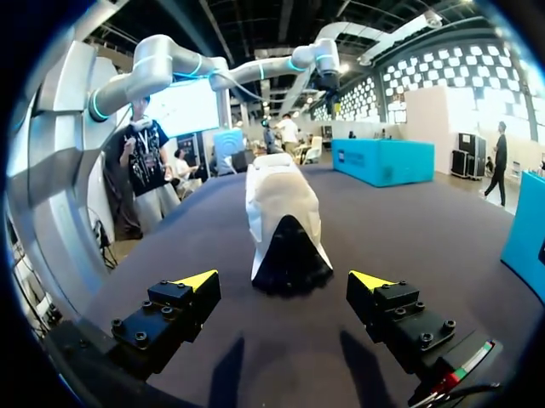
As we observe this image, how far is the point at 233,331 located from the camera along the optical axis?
0.133 meters

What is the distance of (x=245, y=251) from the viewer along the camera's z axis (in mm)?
262

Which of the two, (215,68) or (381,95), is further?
(381,95)

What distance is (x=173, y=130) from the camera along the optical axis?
152.4 cm

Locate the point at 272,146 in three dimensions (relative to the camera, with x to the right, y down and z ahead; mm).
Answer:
(-232, -1260, 3454)

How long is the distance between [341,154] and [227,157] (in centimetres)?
255.1

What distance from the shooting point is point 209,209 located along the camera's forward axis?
18.23 inches

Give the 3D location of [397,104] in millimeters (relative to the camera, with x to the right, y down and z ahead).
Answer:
(3652, -3380, 4231)

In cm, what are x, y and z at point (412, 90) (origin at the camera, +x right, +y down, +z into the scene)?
(396.8, -368.2, 355.1)

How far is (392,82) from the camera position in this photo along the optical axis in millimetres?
4002

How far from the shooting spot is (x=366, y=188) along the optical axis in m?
0.487

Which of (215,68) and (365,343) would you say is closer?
(365,343)

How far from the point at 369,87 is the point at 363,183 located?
664.9 centimetres

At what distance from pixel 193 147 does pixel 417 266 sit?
4581mm

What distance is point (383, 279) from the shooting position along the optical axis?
17.1 centimetres

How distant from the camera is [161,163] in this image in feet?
4.431

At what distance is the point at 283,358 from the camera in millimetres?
106

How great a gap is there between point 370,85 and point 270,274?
709.3cm

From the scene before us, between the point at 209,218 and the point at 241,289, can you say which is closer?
the point at 241,289

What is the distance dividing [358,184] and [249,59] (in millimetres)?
6022

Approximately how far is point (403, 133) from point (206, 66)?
6113mm

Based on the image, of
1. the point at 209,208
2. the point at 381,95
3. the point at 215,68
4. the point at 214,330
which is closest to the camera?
the point at 214,330

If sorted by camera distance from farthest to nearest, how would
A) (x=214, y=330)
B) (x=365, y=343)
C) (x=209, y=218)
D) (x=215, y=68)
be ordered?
(x=215, y=68) > (x=209, y=218) > (x=214, y=330) > (x=365, y=343)
